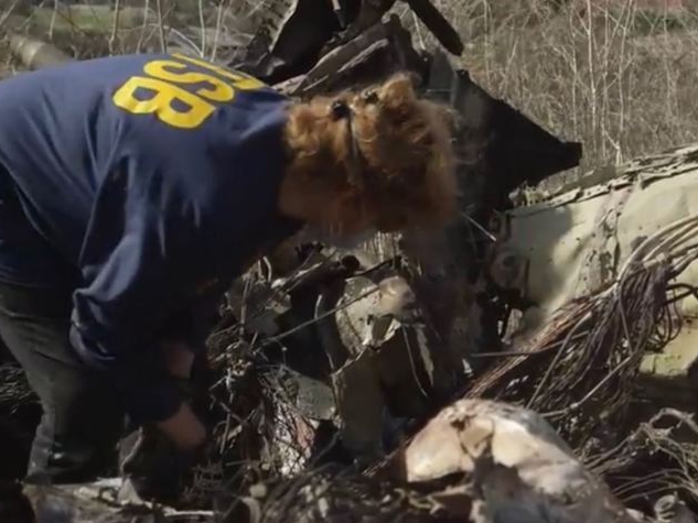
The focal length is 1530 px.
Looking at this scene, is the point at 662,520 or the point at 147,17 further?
the point at 147,17

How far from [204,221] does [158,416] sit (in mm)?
502

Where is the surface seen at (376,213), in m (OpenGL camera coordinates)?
(0.05, 0.09, -2.75)

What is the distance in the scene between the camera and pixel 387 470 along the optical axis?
2.82m

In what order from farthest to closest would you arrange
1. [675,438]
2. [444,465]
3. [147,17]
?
[147,17], [675,438], [444,465]

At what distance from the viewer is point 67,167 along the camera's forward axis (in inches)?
117

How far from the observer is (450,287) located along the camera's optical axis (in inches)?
160

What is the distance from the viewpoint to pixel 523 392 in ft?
12.0

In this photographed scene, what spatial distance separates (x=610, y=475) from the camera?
11.2 feet

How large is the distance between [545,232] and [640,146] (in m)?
3.54

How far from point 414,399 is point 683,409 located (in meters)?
0.71

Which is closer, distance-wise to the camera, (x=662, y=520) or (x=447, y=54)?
(x=662, y=520)

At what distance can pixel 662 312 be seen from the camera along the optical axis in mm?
3597

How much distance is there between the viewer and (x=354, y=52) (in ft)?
13.8

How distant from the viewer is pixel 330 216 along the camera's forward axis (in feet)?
9.12

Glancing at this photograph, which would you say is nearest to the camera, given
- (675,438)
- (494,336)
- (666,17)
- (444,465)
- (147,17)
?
(444,465)

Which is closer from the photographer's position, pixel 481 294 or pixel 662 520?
pixel 662 520

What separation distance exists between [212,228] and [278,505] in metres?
0.51

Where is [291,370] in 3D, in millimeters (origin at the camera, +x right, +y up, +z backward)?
(-157, -299, -4190)

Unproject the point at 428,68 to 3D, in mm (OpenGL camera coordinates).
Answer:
(230, 559, -4409)

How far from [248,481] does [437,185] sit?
3.51 feet

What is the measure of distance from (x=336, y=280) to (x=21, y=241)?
1.33 metres

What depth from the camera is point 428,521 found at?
2.63 m
